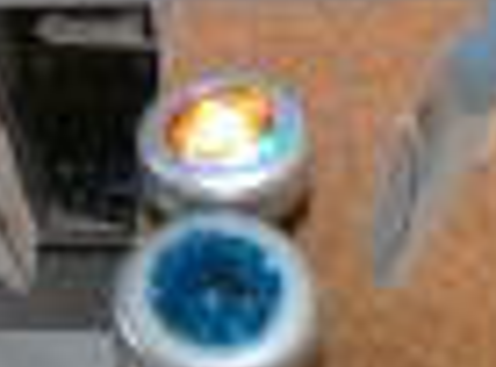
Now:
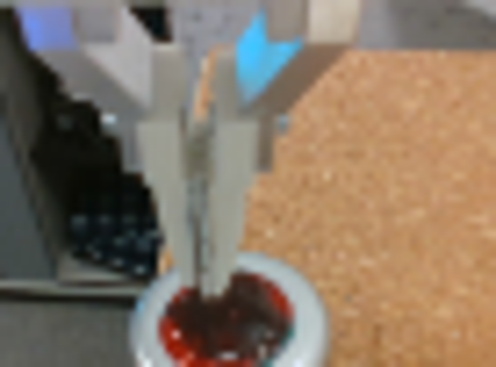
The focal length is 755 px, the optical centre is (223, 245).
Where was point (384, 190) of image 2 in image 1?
[355, 38]
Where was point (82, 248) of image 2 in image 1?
[68, 197]
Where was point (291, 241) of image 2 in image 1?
hidden
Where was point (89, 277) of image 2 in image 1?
[77, 224]
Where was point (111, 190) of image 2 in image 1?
[93, 139]
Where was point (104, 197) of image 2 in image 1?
[86, 146]
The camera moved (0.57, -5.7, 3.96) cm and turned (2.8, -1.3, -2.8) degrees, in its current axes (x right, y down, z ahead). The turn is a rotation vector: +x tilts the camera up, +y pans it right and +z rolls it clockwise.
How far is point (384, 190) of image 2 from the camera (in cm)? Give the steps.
Match in image 1: (355, 38)
Lens distortion: small
Corrected for the turn = (355, 38) rotated by (-2.8, 1.3, 2.8) degrees = (380, 83)
Shift in y = 83 - 190 = -107 px
Pixels from centre = 83 - 245 = -162 px
Depth = (focal length * move down - pixels from centre * move ahead) / shift = (755 * (-5.7) - (-162) * 3.96) / (-107) = (-4303.5 - (-641.52)) / (-107) = -3661.98 / (-107) = 34.2 cm
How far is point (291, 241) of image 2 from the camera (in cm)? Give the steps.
Match in image 1: hidden, so can't triangulate
Depth: about 32.7 cm
